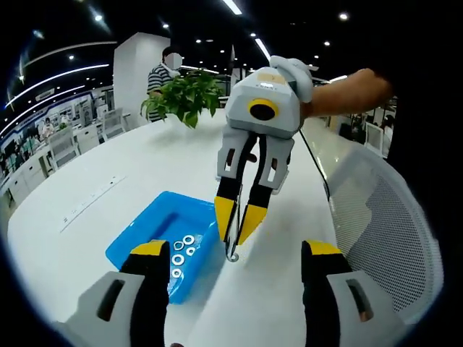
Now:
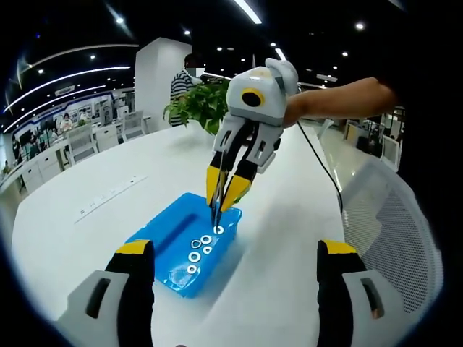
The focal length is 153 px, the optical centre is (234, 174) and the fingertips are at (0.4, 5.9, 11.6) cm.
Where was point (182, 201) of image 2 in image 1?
[162, 200]
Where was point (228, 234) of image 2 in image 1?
[212, 233]
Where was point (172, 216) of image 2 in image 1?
[152, 217]
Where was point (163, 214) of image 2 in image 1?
[142, 215]
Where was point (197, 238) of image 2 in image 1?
[180, 239]
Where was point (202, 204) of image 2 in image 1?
[182, 203]
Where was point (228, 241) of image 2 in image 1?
[212, 240]
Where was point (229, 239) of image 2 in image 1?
[213, 239]
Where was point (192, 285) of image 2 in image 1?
[179, 291]
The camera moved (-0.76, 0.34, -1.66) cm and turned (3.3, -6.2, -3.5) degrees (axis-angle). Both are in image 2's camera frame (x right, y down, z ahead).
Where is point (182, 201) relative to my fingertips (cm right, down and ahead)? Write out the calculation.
Same point in image 1: (162, 200)
Lens distortion: small
With the camera's turn undone = (162, 200) rotated by (-3.3, 6.2, 3.5) degrees = (179, 204)
Parallax in x = 179 − 182 = -3 px, too small to triangulate
Depth ≈ 27.9 cm
Right of the camera ≈ -10.0 cm
Down from the camera ≈ 5.1 cm
From the fingertips = (right, down, depth) − fingertips = (-10.0, 5.1, 27.9) − (0.4, 5.9, 11.6) = (-10.4, -0.8, 16.3) cm
Would the fingertips close on that exact spot? no
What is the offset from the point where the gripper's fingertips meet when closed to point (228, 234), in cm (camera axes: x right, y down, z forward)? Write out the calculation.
Same point in image 1: (212, 233)
Lens distortion: small
With the camera's turn undone = (212, 233) rotated by (-3.3, 6.2, 3.5) degrees = (225, 242)
Parallax in y = 242 − 234 = 8 px, too small to triangulate
Depth ≈ 22.6 cm
Right of the camera ≈ -0.9 cm
Down from the camera ≈ 9.3 cm
From the fingertips = (right, down, depth) − fingertips = (-0.9, 9.3, 22.6) − (0.4, 5.9, 11.6) = (-1.3, 3.4, 11.0) cm
Would the fingertips close on that exact spot? no
